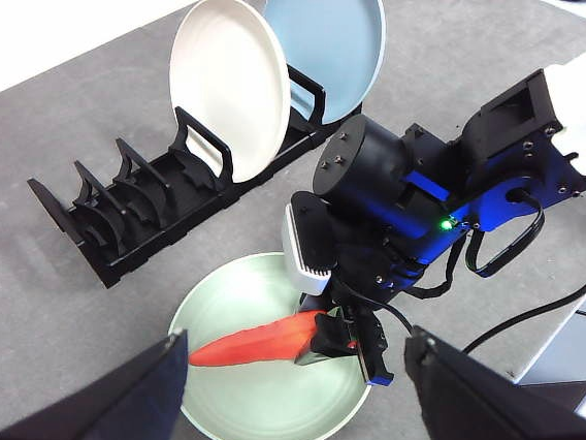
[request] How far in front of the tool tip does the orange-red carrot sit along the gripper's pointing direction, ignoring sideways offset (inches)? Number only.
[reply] 9.4
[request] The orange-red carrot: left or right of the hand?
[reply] left
